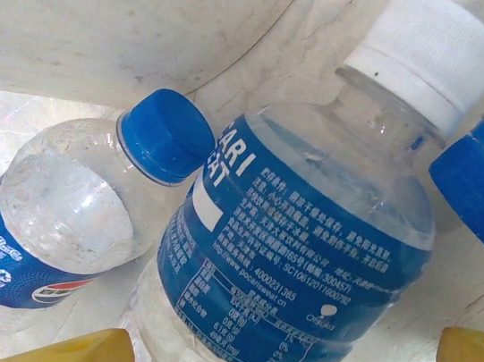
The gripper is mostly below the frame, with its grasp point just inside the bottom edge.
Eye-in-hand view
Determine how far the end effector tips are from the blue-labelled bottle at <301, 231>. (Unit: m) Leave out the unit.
0.039
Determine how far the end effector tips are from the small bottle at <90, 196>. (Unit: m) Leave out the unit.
0.091
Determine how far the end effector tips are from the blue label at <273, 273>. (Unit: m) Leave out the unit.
0.031
